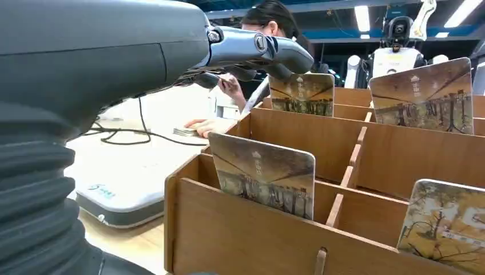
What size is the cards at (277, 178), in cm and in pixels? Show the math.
Actual span ≈ 5.4 cm
Endpoints: (214, 164), (314, 187)
Apparent span = √((314 - 214)² + (187 - 164)²) = 103 px
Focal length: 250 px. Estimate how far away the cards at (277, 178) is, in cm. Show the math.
Depth = focal length × actual span / apparent span = 250 × 5.4 / 103 = 13.1 cm
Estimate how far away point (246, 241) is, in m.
0.14
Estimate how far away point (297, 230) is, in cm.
12.0
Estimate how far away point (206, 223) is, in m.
0.15
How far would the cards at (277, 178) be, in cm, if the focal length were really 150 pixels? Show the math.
Depth = focal length × actual span / apparent span = 150 × 5.4 / 103 = 7.9 cm
